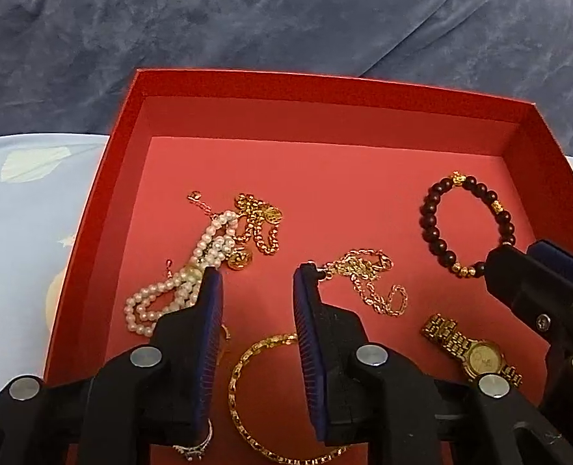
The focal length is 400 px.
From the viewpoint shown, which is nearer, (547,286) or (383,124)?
(547,286)

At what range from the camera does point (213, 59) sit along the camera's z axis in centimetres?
57.2

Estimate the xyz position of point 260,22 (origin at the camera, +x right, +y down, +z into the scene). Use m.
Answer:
(-0.036, -0.311, 0.541)

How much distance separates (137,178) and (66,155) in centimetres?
5.4

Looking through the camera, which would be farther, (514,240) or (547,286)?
(514,240)

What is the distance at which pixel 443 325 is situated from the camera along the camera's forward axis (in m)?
0.179

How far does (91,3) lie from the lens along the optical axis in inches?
19.05

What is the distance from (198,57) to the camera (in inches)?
22.37

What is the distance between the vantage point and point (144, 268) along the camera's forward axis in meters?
0.181

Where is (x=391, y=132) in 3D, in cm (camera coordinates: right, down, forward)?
(6.3, -5.8, 22.9)

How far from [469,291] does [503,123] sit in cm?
11.1

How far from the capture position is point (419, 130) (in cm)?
22.8

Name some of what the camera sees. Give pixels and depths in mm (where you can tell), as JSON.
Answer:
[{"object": "pearl strand", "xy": [179, 290]}, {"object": "fine gold chain", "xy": [365, 287]}, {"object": "red tray", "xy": [121, 160], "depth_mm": 174}, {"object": "gold bangle", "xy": [264, 401]}]

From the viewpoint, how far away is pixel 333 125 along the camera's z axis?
8.83 inches

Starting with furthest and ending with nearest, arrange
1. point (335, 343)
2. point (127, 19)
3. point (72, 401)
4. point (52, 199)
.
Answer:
point (127, 19) > point (52, 199) > point (335, 343) > point (72, 401)

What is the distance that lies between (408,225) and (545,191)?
0.091 m

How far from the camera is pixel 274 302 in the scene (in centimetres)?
18.2

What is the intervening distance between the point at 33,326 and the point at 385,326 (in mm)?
162
